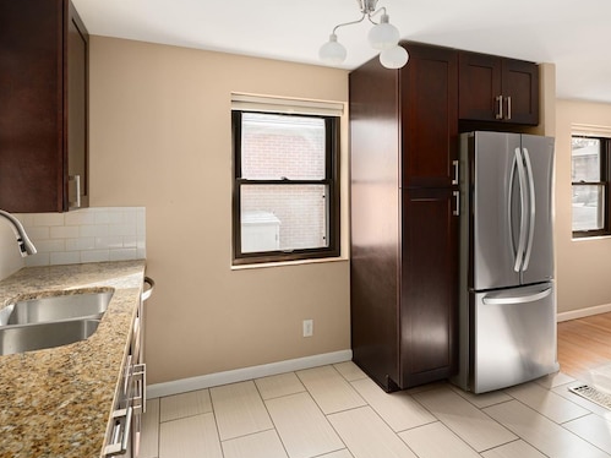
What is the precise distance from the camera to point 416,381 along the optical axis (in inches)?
102

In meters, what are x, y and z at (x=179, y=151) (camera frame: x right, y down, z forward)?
(-0.85, -0.52, 2.64)

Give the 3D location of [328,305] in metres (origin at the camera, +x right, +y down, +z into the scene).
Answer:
(0.18, 0.61, 3.11)

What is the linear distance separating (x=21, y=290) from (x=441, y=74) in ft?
8.85

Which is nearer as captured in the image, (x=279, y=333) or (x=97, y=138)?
(x=97, y=138)

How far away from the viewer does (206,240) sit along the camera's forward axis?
9.00ft

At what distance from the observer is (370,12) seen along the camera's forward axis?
204 cm

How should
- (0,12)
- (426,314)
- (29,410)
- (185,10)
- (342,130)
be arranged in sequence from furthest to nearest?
(342,130) > (426,314) > (185,10) > (0,12) > (29,410)

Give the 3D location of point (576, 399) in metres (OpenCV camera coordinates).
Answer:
(1.77, 1.12, 2.55)

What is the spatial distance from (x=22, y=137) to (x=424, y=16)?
2.15 metres

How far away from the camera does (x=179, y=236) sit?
2.67m

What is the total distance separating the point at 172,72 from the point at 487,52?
2176 mm

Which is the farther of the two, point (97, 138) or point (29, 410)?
point (97, 138)

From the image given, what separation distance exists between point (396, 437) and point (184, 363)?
57.3 inches

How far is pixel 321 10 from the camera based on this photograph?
2.11m

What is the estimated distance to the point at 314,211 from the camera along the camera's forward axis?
126 inches

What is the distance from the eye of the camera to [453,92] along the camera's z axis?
267 centimetres

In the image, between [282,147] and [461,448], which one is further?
[282,147]

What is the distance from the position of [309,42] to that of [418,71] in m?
0.73

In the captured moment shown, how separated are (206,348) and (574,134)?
14.6 ft

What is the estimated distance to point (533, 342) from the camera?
2762 millimetres

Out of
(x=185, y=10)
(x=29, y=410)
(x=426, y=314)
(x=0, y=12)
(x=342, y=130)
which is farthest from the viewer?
(x=342, y=130)

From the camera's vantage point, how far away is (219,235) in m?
2.78
